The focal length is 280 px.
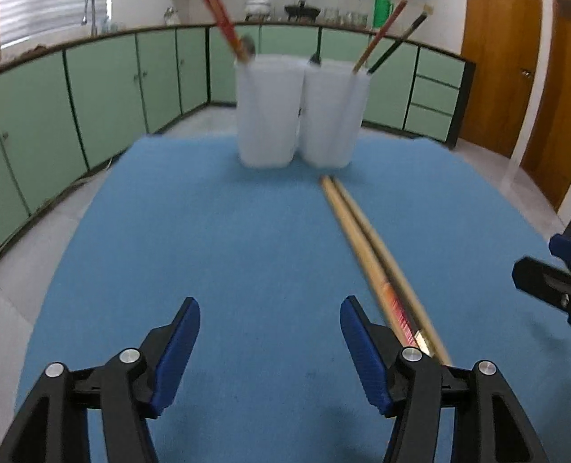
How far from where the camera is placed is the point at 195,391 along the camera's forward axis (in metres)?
0.127

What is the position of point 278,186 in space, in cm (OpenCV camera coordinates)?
(-0.7, -4.8, 28.8)

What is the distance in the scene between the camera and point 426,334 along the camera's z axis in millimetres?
159

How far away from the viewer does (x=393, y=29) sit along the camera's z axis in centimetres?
179.9

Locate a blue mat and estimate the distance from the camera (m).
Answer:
(248, 247), 0.216 m

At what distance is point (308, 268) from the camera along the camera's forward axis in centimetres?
20.3

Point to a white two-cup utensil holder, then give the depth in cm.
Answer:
(301, 115), 28.7 cm

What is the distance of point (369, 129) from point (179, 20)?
6.922ft

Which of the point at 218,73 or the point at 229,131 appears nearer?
the point at 229,131

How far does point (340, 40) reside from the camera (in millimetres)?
1602

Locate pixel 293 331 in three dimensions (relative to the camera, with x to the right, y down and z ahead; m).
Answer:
(0.006, 0.062, 0.163)

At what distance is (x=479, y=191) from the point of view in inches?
13.14

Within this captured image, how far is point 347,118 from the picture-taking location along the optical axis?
0.282m

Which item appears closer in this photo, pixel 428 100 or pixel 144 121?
pixel 144 121

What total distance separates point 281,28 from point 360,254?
2.105 metres

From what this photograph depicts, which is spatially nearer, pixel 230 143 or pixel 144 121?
pixel 230 143

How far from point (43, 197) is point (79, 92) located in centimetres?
54.8

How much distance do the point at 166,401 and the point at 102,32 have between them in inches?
89.47

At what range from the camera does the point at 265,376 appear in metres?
0.139
